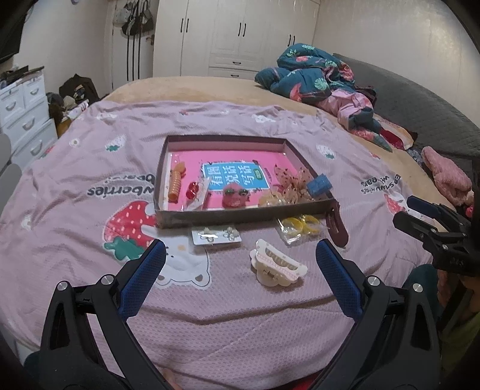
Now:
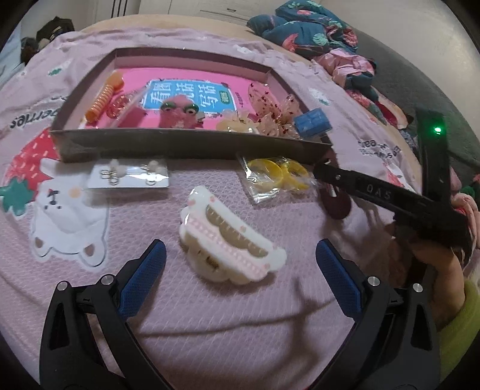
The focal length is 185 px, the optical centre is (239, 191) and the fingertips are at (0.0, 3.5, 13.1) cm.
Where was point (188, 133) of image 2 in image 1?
[246, 210]
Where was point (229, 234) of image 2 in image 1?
[277, 260]
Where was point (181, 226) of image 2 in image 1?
[252, 260]
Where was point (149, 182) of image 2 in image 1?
[231, 239]
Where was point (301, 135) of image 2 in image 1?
[312, 196]
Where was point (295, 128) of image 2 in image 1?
[308, 192]
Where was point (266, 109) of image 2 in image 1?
[287, 181]
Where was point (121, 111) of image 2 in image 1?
[197, 195]
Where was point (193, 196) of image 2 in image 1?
[258, 244]
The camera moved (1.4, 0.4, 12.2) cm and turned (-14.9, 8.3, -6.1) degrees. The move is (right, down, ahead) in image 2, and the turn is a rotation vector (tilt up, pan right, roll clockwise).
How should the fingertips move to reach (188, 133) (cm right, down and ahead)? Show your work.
Same point in image 1: (246, 210)
Lens distortion: too large to triangulate
Depth ≈ 13.6 cm
Right of the camera ≈ -4.0 cm
Down from the camera ≈ -4.5 cm
From the fingertips = (right, down, depth) - fingertips = (-4.0, -4.5, 13.6) - (0.0, 3.5, 13.1) = (-4.0, -8.0, 0.5) cm
Would the fingertips close on that exact spot? no
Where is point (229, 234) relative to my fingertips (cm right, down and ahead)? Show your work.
Same point in image 1: (277, 260)
Lens distortion: too large to triangulate
Depth ≈ 11.1 cm
Right of the camera = (x - centre x) × depth / focal length = (229 - 239) × 11.1 / 185 = -0.6 cm
Down from the camera = (y - centre y) × depth / focal length = (234 - 191) × 11.1 / 185 = 2.6 cm
From the fingertips = (right, down, depth) - fingertips = (-0.6, 2.6, 11.1) - (0.0, 3.5, 13.1) = (-0.6, -0.9, -2.0) cm
Would the fingertips close on that exact spot? maybe
